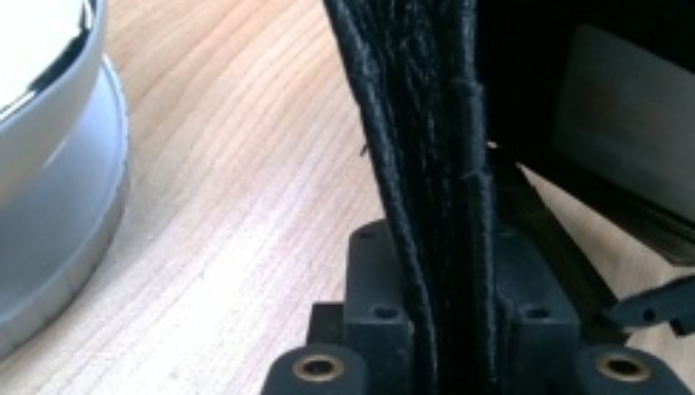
> For this photo, is the spot at pixel <75, 100> or the spot at pixel <140, 21> closer to the camera?
The spot at pixel <75, 100> is nearer.
> For this photo, is the spot at pixel <219, 177> or the spot at pixel <415, 296> closer to the camera?
The spot at pixel <415, 296> is nearer.
> For this photo, is the spot at pixel <92, 55> or the spot at pixel <148, 214> closer to the camera?
The spot at pixel <92, 55> is nearer.
